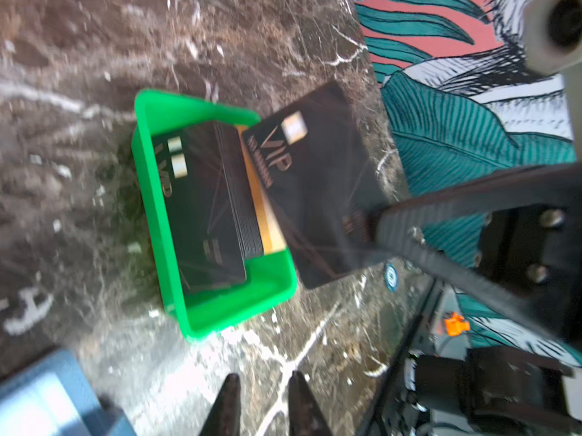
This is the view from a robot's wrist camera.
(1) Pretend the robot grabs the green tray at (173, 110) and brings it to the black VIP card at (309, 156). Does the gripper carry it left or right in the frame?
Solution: right
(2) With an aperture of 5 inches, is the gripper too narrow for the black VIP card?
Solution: no
